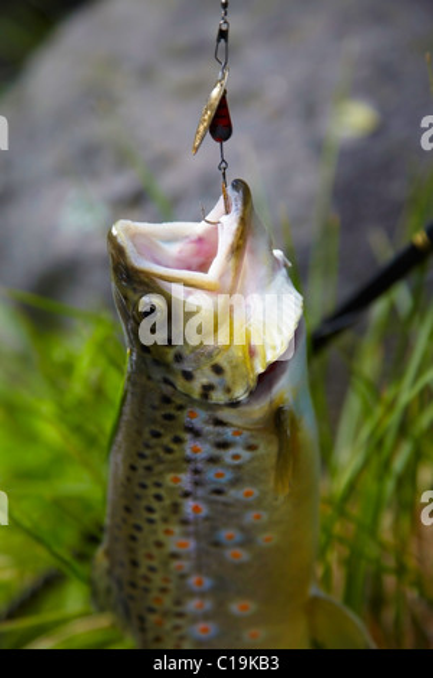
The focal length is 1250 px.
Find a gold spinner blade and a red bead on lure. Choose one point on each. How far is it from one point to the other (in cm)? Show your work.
Gold spinner blade: pixel (210, 111), depth ≈ 41.0 cm
Red bead on lure: pixel (221, 121), depth ≈ 41.9 cm
Difference across the image ≈ 0.4 cm
Depth difference = 41.9 - 41.0 = 0.9 cm
Distance = sqrt(difference across the image^2 + depth difference^2) = sqrt(0.4^2 + 0.9^2) = 1.0 cm
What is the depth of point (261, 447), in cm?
49.6
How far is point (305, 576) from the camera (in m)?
0.549
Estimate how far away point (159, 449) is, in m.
0.506
